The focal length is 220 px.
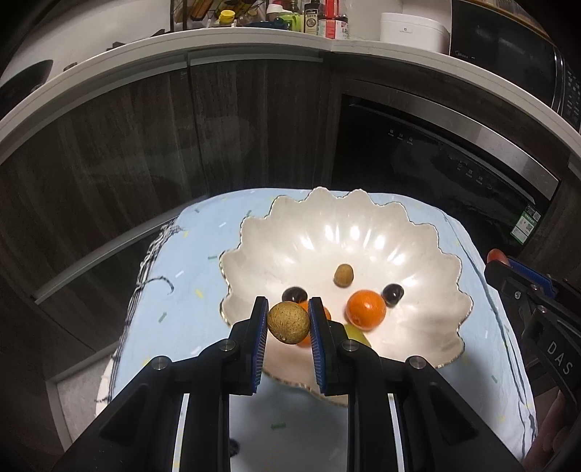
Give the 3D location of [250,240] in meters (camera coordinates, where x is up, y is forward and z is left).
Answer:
(0.009, 0.266, 0.045)

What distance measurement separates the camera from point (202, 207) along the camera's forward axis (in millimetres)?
391

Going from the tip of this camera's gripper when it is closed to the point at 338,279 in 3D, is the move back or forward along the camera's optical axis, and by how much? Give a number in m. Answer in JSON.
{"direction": "forward", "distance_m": 0.136}

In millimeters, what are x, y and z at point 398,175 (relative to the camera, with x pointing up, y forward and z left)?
(187, 509, -291)

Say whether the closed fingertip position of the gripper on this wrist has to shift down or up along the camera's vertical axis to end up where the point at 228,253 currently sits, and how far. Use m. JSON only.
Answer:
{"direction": "up", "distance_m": 0.028}

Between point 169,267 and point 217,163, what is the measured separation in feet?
0.958

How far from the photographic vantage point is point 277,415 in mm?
172

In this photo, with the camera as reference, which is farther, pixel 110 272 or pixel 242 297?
pixel 110 272

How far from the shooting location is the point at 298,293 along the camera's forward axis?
0.241 metres

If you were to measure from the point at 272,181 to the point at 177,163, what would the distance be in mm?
287

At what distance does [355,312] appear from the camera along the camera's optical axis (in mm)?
216

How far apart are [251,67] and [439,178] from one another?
0.494m

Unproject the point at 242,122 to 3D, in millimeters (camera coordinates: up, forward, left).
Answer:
(287, 445, 101)

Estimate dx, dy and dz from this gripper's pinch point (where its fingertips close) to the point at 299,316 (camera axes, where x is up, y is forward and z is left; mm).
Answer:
(2, -27, -6)

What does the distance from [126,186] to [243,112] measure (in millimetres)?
302

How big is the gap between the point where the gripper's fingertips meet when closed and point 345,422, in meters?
0.154

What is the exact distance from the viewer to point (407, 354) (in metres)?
0.198

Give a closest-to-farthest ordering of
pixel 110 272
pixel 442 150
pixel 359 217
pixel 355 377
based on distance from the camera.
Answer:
pixel 355 377 → pixel 359 217 → pixel 442 150 → pixel 110 272

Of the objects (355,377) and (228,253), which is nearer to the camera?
(355,377)

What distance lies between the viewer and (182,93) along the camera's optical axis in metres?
0.319

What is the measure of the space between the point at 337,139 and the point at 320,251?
0.457 m

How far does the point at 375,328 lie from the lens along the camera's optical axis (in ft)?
0.765

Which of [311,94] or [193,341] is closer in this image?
[193,341]

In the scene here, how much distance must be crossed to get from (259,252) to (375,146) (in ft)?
1.497

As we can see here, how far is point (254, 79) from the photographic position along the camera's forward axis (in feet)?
1.268

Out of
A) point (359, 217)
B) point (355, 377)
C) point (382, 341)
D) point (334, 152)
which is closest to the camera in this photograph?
point (355, 377)

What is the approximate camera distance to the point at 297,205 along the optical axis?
31.0 centimetres
